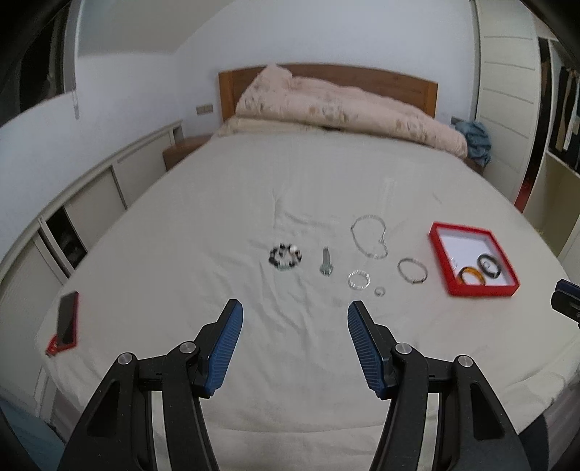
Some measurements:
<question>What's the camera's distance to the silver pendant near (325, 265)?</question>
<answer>43.5 cm</answer>
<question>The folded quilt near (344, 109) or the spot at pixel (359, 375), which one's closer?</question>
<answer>the spot at pixel (359, 375)</answer>
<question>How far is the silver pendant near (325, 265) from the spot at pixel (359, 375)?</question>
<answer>22.2 cm</answer>
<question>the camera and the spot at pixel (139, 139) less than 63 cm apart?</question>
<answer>nope</answer>
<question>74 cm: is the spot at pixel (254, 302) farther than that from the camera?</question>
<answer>nope</answer>
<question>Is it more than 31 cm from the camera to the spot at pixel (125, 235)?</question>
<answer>yep</answer>
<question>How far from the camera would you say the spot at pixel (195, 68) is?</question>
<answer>133.7 cm</answer>
